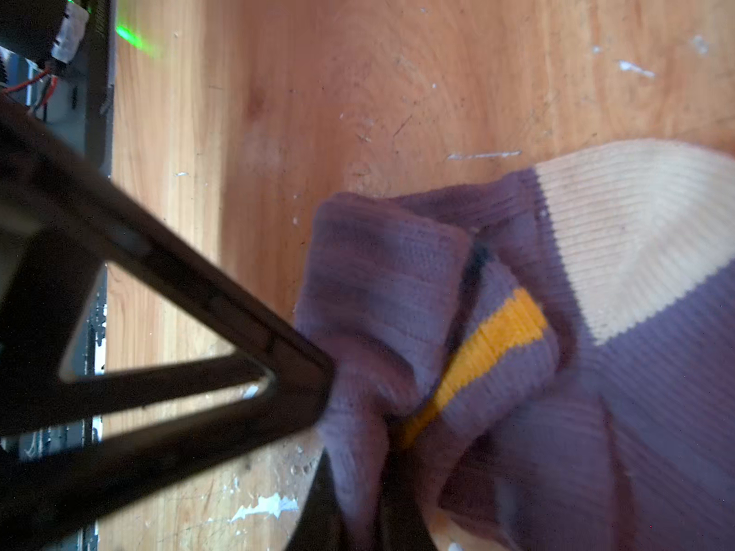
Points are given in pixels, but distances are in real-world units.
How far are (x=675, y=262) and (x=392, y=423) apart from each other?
3.07 inches

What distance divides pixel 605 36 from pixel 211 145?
0.161m

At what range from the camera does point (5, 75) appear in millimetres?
229

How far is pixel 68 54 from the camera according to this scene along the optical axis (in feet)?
0.639

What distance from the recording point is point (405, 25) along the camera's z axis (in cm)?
11.4

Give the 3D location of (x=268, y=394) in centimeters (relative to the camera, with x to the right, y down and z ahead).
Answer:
(-2.1, 2.3, 6.5)

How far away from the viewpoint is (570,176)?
8.9 cm

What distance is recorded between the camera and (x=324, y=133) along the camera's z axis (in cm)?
12.6

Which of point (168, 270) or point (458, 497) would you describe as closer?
point (168, 270)

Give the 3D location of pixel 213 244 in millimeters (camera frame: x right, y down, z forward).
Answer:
(-76, -14, 149)

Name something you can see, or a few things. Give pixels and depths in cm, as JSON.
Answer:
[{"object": "purple sock", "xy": [673, 390], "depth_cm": 7.3}]

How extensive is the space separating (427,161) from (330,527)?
10.0cm

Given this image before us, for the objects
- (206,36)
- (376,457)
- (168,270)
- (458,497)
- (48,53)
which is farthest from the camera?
(48,53)

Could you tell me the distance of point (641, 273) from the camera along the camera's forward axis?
0.258 ft

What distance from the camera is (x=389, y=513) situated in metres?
0.064

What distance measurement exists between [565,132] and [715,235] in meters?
0.043

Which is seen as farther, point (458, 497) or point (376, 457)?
point (458, 497)

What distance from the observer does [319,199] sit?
0.126m
